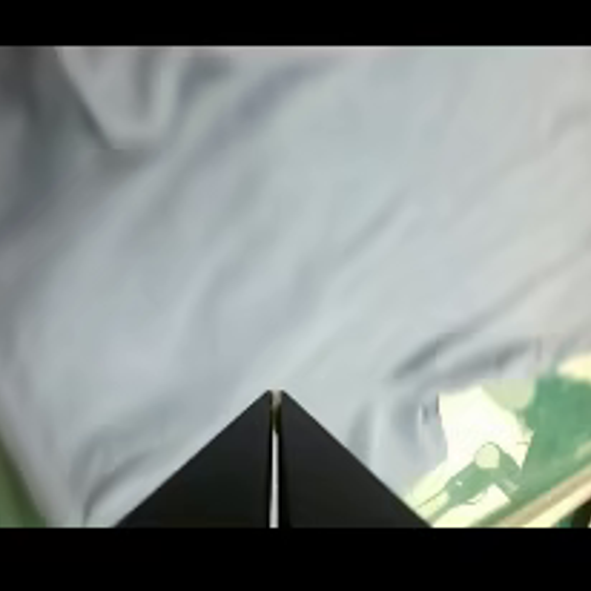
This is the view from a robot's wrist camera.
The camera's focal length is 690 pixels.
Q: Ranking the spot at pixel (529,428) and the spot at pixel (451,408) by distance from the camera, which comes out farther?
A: The spot at pixel (529,428).
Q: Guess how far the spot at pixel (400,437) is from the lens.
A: 41.5 centimetres.
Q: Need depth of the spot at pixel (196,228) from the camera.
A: 25.4 centimetres.
